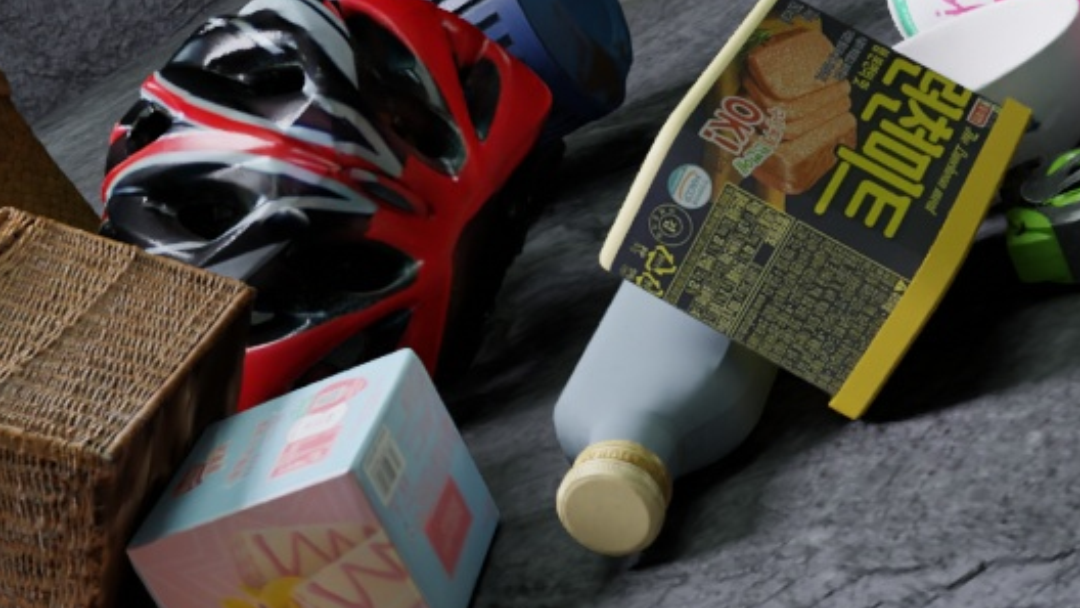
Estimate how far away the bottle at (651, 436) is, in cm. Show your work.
Edge pixels: (705, 324), (579, 543)
True size ≈ 8.9 cm
Size in pixels = sqrt((705 - 579)^2 + (543 - 324)^2) = 253 px
Focal length ≈ 1880 px
Depth = focal length * true size / size in pixels = 1880 * 8.9 / 253 = 66.1 cm
